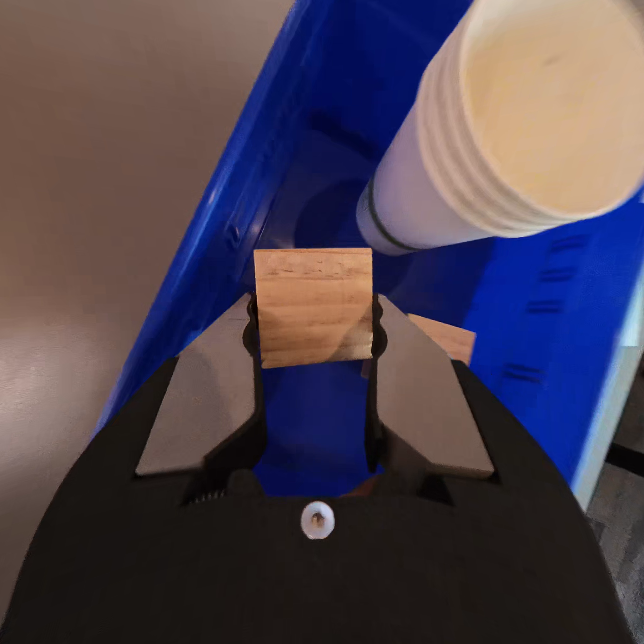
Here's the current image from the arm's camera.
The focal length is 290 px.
The point at (624, 502) has a depth from the camera of 52.7 inches.
The blue bin located at (203, 217) appears at a camera distance of 4.3 inches.
In this photo, of the point at (397, 299) and the wooden cube located at (313, 306), the one closer to the camera is the wooden cube located at (313, 306).
The camera sees the point at (96, 455) at a depth of 2.5 inches.
